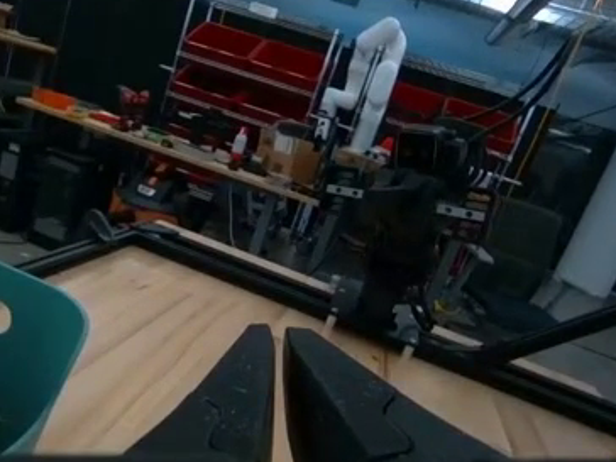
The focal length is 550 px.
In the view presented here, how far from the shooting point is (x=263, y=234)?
3199 millimetres

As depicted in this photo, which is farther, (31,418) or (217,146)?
(217,146)

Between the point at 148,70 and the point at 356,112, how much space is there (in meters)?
1.921

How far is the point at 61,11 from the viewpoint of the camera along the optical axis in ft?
12.529

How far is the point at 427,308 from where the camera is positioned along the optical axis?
772 millimetres

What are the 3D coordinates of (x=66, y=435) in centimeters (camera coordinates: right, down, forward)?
(-16.1, 13.7, 34.3)

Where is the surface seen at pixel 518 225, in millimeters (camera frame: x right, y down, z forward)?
(1174, -24, 3271)

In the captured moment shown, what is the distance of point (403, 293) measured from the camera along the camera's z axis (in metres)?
0.740

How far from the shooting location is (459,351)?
748 millimetres

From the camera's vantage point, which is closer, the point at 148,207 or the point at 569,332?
the point at 569,332

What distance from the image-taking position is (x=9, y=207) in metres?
2.863

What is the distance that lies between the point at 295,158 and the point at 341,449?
2895 millimetres

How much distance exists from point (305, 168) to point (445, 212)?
2.399 meters

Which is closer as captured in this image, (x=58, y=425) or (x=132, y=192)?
(x=58, y=425)

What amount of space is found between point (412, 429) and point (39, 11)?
452.9 cm

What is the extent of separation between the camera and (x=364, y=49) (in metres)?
2.502

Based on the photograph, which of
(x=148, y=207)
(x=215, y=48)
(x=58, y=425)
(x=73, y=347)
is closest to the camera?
(x=73, y=347)

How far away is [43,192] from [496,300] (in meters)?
2.559

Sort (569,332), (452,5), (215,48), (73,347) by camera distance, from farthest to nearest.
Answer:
(452,5) → (215,48) → (569,332) → (73,347)

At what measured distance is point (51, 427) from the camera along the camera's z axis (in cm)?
34.4

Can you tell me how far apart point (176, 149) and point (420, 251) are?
8.173 ft

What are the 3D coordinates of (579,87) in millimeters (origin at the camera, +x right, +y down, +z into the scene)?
(2088, -1112, 4609)

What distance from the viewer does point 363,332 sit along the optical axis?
0.747 m
